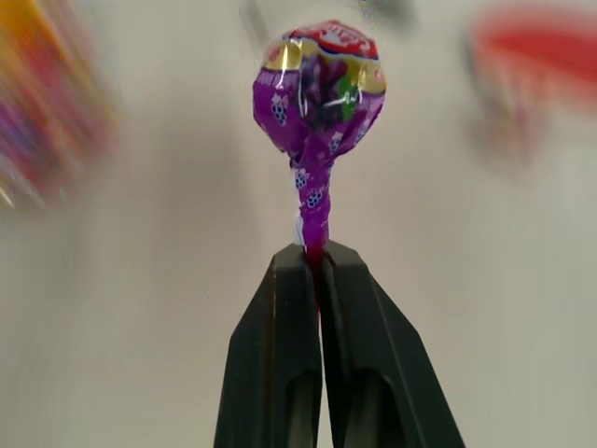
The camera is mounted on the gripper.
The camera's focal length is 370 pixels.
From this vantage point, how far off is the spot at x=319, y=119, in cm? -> 8.0 cm.
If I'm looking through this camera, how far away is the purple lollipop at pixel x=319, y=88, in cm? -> 7.9 cm.
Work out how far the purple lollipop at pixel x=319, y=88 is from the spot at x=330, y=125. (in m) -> 0.008 m.
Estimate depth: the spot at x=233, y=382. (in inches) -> 2.3 in.
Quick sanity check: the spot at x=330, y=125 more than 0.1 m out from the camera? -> No.
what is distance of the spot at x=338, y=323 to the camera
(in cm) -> 6.6 cm.
